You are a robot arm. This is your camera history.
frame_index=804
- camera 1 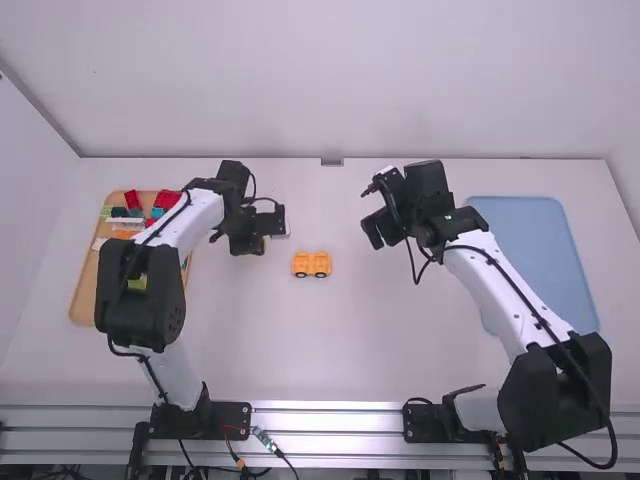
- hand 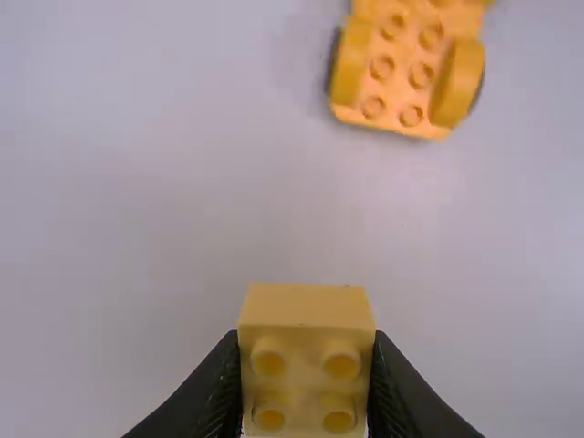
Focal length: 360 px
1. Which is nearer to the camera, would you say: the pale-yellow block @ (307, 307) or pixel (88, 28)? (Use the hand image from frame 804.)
The pale-yellow block @ (307, 307)
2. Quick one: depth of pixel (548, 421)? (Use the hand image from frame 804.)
18.5 cm
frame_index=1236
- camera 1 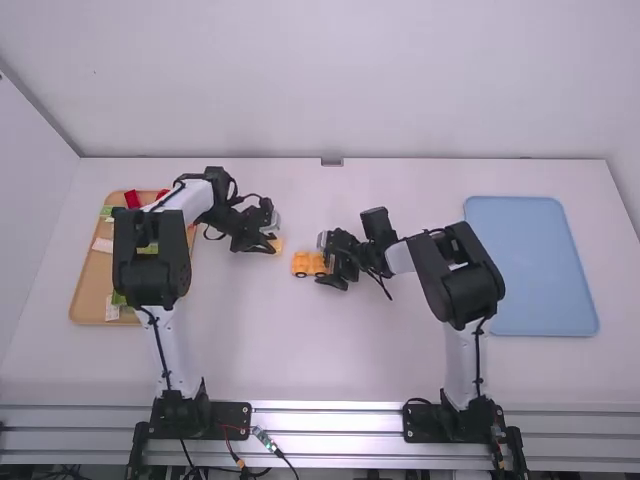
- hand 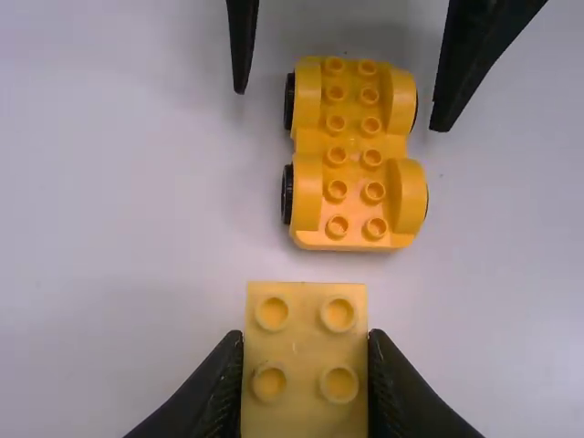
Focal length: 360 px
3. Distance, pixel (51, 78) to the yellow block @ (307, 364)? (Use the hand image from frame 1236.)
18.7 cm
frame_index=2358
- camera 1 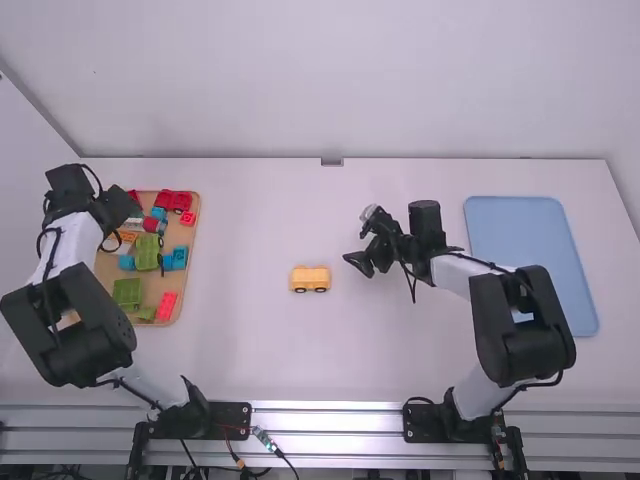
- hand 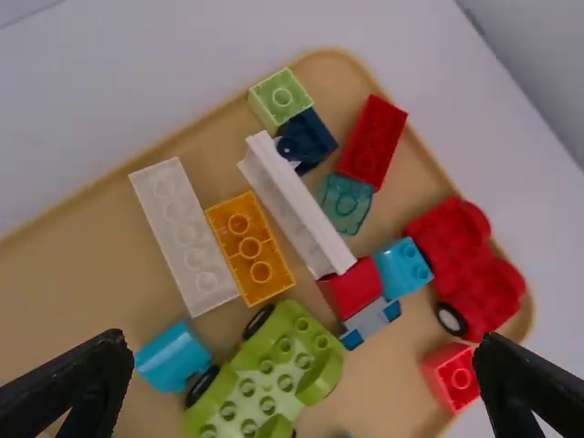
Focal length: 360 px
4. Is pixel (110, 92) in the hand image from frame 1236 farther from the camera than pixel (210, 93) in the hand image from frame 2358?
Nope
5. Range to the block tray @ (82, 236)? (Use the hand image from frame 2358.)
22.2 cm
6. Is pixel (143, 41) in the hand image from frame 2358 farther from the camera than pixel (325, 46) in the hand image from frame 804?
Yep
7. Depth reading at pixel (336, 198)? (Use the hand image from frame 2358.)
23.1 cm
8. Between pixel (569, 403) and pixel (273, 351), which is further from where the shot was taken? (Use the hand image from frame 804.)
Pixel (569, 403)
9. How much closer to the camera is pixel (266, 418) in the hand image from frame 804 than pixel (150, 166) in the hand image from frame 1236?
8.0 cm
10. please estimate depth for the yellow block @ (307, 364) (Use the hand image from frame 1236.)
8.9 cm
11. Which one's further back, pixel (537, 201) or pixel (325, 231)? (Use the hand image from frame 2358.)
Pixel (537, 201)
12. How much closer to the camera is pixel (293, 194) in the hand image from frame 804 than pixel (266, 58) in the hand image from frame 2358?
9.8 cm
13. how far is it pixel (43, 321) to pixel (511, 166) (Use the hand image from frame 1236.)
23.5 cm
